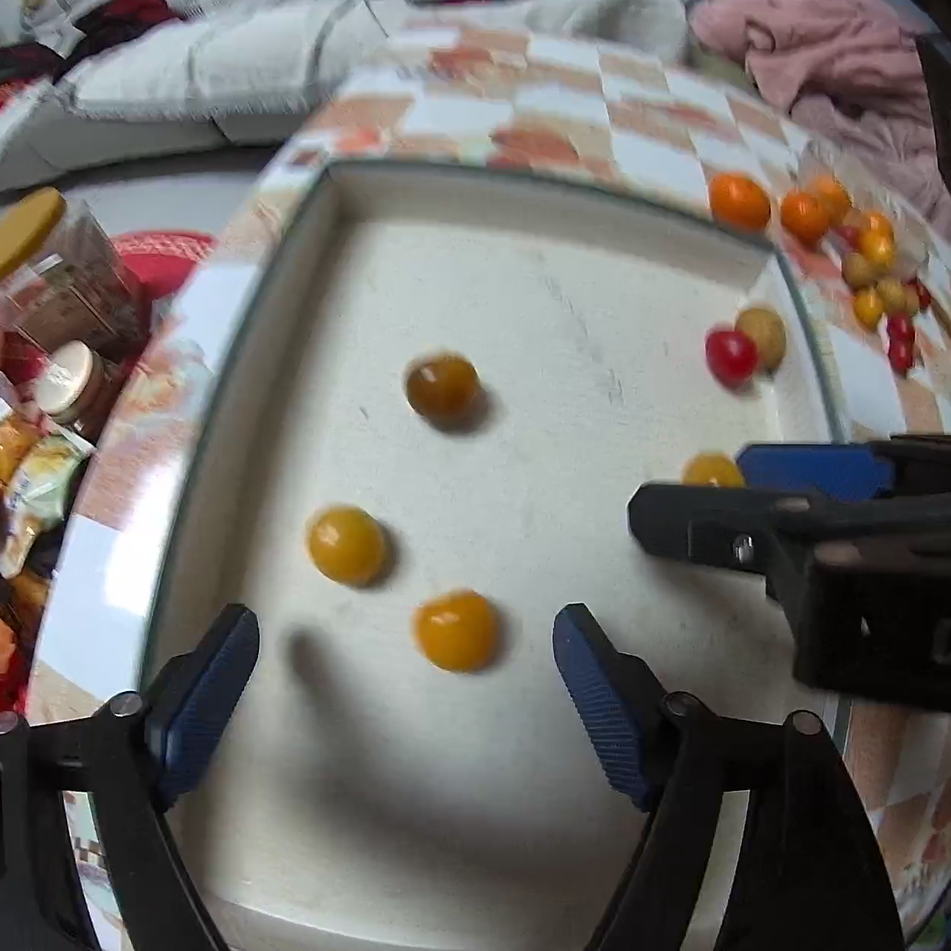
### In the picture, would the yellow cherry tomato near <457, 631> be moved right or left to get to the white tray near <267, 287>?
Left.

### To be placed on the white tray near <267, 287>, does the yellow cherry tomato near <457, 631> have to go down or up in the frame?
Up.

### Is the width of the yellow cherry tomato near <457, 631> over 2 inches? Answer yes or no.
No.

